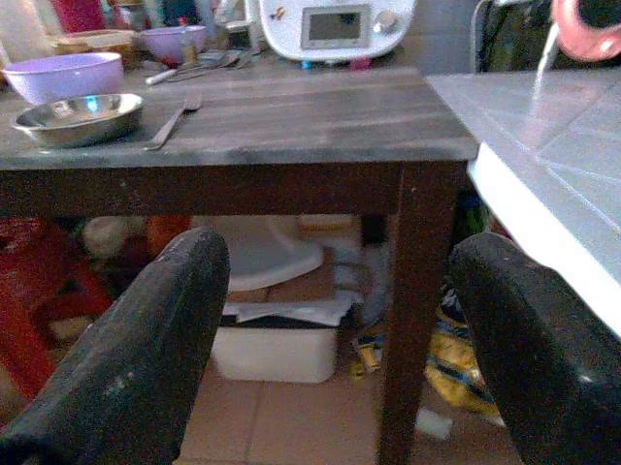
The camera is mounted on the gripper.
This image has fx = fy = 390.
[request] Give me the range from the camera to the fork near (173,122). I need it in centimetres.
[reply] 46 cm.
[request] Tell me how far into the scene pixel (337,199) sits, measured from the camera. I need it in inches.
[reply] The depth is 16 in.
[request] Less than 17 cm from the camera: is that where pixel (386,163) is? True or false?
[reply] False.
